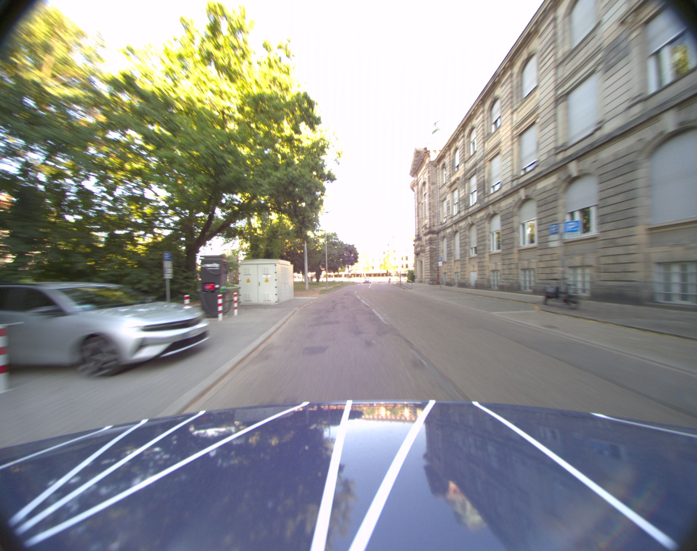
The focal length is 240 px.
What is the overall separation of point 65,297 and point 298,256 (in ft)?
104

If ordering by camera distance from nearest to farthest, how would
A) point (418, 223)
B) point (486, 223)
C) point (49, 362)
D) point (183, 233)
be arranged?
1. point (49, 362)
2. point (183, 233)
3. point (486, 223)
4. point (418, 223)

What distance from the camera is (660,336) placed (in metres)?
5.92

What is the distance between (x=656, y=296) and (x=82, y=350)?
1581cm

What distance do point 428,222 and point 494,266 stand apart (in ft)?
48.5

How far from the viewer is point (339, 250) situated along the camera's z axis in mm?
48442

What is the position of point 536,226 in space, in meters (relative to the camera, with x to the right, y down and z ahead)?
(11.12, -3.07, 14.61)

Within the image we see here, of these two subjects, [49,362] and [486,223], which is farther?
[486,223]

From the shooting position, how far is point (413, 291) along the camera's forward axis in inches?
1022

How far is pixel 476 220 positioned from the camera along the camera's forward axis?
21019 mm

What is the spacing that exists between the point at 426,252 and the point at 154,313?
31072 millimetres

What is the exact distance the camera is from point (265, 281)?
43.3 feet

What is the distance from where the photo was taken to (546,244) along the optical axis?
1337cm

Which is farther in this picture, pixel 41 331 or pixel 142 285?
pixel 142 285

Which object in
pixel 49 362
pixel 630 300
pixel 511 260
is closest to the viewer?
pixel 49 362

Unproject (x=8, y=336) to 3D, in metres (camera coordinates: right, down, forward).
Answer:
(-5.07, 0.87, 3.64)

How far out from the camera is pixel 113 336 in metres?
3.70

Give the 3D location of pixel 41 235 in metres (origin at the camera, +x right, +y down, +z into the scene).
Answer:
(-9.28, -1.27, 7.37)

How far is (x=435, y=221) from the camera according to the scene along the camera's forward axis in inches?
1220

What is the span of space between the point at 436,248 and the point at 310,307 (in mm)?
22408

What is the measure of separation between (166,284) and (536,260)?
20524 mm

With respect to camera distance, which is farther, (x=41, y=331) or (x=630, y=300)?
(x=630, y=300)

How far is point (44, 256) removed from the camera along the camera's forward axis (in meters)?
7.21
